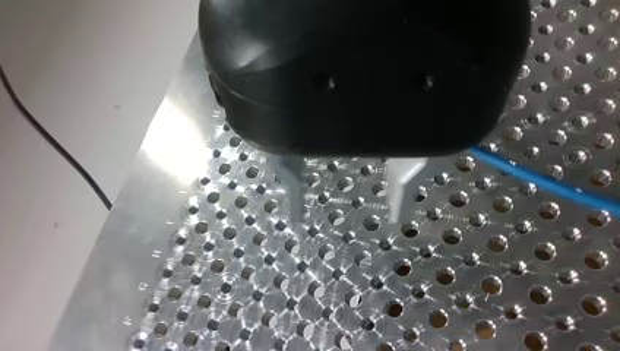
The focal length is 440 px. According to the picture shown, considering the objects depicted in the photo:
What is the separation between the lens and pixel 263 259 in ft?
0.809

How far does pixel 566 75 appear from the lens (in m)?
0.238

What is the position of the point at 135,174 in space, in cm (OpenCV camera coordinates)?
(-12.1, -0.7, 30.3)

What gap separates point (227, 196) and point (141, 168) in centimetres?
7.4

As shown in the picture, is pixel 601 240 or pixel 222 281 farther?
pixel 222 281

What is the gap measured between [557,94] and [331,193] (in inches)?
5.14

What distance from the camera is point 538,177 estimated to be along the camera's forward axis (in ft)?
0.723

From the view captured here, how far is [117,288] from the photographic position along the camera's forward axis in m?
0.267

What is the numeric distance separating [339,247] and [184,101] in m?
0.164

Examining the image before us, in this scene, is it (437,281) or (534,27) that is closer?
(437,281)

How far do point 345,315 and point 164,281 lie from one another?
110 millimetres

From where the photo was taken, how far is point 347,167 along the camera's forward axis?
255 mm

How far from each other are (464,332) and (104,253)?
8.53 inches

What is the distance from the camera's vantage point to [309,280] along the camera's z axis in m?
0.234

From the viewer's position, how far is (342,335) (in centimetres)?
21.6

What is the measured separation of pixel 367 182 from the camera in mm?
247

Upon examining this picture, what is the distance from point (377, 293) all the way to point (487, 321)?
0.051 metres

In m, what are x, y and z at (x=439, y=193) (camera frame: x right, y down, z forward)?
(0.065, 0.004, 0.232)

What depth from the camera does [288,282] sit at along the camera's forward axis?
23.6cm

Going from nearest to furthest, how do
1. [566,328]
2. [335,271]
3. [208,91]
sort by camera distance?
1. [566,328]
2. [335,271]
3. [208,91]

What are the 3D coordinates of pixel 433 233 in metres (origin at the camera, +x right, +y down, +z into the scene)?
(0.060, 0.024, 0.225)

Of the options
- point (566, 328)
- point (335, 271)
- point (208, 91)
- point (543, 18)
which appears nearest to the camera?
point (566, 328)
